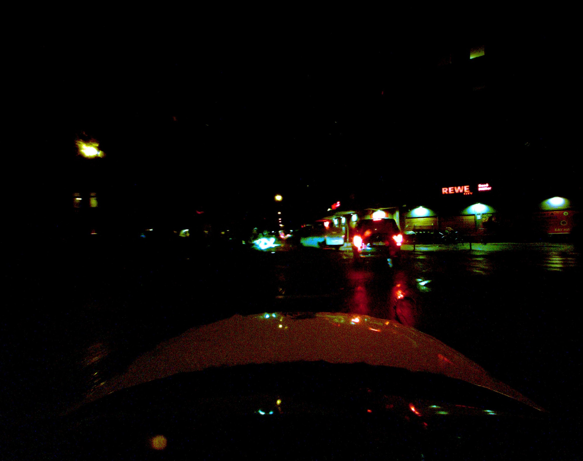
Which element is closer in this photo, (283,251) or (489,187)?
(283,251)

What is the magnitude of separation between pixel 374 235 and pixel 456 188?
510 inches

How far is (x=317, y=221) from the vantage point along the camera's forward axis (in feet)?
132

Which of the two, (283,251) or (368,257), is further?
(283,251)

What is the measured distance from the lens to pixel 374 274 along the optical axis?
8.71 m

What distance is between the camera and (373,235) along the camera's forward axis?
29.1 feet

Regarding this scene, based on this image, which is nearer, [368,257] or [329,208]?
[368,257]

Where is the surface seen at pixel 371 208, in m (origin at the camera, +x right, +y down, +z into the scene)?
(7.51, -2.04, 21.56)

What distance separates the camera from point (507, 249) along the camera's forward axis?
12831mm

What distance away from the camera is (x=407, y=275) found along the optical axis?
7.13m

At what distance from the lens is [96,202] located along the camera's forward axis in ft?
97.9

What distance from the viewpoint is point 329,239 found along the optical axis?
1697 cm

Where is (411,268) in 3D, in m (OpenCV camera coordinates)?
(4.26, 1.44, 8.00)

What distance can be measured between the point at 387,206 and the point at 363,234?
13.6m

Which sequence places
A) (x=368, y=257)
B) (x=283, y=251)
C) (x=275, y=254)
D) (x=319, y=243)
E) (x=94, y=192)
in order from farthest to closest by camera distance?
(x=94, y=192), (x=319, y=243), (x=283, y=251), (x=275, y=254), (x=368, y=257)

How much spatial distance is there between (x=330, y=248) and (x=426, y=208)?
9.81 meters

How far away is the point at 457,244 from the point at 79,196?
131 feet

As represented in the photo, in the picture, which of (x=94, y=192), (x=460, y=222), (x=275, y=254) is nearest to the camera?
(x=275, y=254)

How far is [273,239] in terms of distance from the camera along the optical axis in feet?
124

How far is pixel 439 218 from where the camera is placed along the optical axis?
1922 centimetres

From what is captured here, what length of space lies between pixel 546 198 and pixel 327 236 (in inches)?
669

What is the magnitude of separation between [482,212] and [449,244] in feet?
13.5

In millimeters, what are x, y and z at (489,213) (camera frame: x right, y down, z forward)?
(16008, -1253, 17991)
